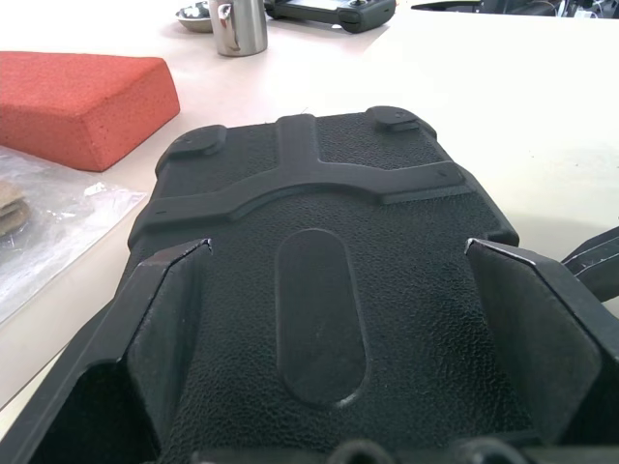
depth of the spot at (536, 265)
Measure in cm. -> 7.5 cm.
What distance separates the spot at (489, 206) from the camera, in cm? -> 13.3 cm.
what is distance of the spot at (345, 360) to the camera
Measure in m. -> 0.096 m.
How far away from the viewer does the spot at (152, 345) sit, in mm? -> 65 mm.
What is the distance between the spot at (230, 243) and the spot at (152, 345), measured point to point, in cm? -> 6.9 cm.
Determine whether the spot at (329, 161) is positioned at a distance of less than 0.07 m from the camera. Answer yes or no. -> No.
